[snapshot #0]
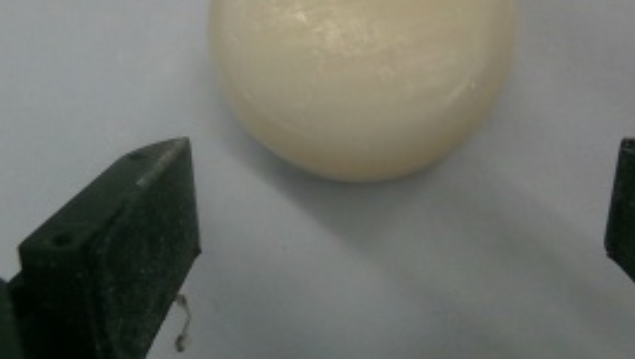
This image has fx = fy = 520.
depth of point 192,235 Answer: ~0.100m
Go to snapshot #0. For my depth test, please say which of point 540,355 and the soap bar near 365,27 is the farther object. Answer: point 540,355
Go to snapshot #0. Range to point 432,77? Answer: ~0.096m
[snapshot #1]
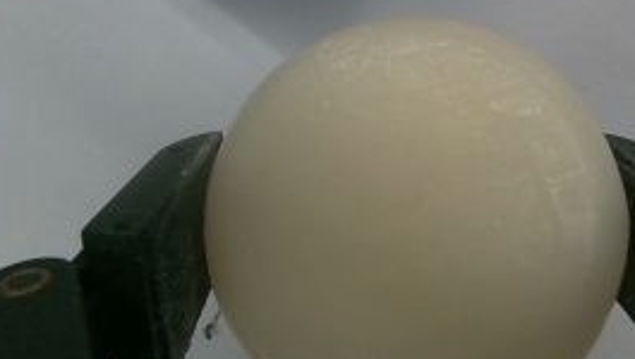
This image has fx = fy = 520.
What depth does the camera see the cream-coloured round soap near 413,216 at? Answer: ~0.064m
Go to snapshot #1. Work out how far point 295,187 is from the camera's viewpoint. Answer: ~0.067m
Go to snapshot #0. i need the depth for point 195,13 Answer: ~0.143m
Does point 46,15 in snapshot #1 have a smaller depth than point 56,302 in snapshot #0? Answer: no
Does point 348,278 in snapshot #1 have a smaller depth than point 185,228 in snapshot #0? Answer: yes
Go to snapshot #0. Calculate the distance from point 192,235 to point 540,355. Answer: ~0.083m
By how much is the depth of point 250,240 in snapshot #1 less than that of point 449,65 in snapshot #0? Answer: 0.026m
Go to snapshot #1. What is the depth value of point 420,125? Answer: ~0.064m
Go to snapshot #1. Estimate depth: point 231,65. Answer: ~0.168m
